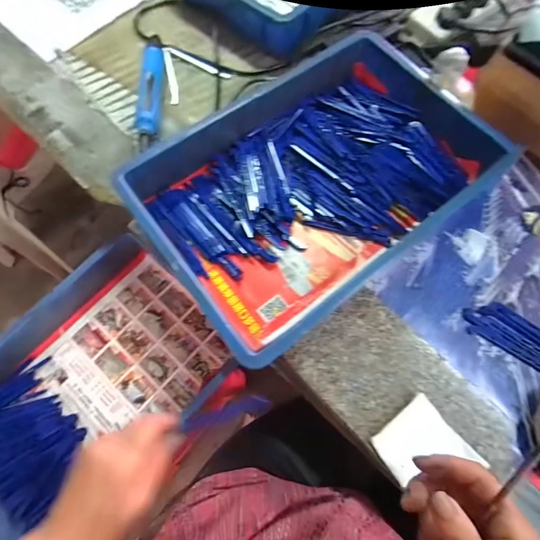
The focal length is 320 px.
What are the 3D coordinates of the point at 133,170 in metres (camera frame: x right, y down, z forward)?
(-0.165, -0.120, 0.381)

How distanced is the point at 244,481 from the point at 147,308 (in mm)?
315

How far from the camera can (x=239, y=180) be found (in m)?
0.435

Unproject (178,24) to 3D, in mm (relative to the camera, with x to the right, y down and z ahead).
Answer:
(-164, -440, 566)

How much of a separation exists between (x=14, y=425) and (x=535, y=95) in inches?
38.11

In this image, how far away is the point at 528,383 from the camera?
0.382 metres

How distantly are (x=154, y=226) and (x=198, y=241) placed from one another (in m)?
0.073

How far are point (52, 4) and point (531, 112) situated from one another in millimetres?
867

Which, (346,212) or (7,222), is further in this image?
(7,222)

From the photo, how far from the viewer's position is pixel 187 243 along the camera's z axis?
418 millimetres

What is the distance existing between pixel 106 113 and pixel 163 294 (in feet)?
1.020

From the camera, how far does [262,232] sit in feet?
1.363

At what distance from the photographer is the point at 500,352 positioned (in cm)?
39.1

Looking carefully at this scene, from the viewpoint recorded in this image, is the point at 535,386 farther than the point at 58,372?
No

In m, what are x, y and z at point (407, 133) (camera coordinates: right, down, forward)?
(0.199, -0.199, 0.458)

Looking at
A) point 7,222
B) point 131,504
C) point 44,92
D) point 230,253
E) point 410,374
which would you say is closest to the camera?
point 131,504

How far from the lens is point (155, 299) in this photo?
0.564 metres

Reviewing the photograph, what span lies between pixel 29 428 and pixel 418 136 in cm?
75.1

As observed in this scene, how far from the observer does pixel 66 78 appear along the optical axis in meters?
0.532

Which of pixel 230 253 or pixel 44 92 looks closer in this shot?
pixel 230 253

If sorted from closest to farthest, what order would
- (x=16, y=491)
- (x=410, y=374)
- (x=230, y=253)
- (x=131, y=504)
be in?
(x=131, y=504) → (x=410, y=374) → (x=230, y=253) → (x=16, y=491)

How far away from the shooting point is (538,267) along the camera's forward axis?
1.419ft

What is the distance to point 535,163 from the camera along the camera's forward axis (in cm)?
49.1
